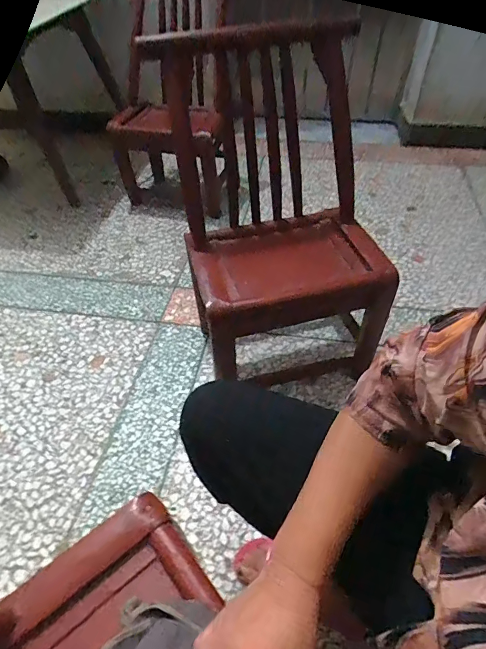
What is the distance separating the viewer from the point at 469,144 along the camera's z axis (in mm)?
1786

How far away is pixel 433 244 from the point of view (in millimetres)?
1365

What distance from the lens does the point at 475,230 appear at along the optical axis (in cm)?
143.8

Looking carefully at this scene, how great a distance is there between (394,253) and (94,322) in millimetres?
961

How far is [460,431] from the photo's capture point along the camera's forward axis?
29.0 centimetres

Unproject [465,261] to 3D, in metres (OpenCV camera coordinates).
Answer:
(0.728, -0.206, 1.327)

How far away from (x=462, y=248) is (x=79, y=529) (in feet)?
4.494

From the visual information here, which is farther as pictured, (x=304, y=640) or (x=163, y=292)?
(x=163, y=292)

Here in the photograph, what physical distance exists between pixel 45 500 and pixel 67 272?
0.724 metres

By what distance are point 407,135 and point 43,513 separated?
1829 mm

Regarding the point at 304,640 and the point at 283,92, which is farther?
the point at 283,92

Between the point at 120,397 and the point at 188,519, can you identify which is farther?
the point at 120,397

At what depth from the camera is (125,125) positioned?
4.727 ft

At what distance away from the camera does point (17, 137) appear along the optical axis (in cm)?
158.8

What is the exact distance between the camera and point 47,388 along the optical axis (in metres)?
1.016

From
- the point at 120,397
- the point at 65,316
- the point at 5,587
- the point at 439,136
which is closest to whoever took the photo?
the point at 5,587

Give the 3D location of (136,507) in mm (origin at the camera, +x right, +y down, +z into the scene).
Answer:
(-132, 227, 504)

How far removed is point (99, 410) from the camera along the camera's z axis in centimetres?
96.7

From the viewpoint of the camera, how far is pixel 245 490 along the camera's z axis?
0.482 m

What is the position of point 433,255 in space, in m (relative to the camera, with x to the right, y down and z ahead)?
(0.618, -0.223, 1.319)

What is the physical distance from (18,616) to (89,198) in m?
1.420

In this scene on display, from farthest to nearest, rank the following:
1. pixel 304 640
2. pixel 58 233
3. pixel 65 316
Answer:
pixel 58 233
pixel 65 316
pixel 304 640

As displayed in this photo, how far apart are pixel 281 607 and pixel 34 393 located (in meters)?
0.872
